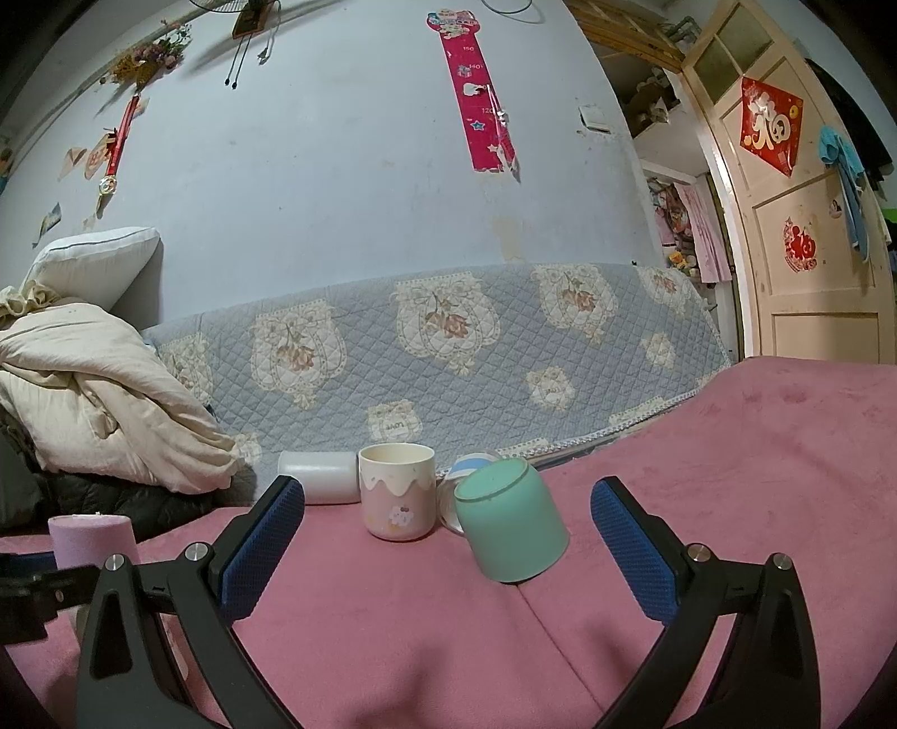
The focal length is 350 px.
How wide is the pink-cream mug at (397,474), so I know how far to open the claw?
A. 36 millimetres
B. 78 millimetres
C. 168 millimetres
B
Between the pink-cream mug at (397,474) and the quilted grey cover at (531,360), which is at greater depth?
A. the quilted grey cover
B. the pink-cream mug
A
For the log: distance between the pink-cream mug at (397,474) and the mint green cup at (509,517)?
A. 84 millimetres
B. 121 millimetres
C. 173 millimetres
B
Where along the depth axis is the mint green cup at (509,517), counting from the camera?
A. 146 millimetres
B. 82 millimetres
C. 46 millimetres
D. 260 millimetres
D
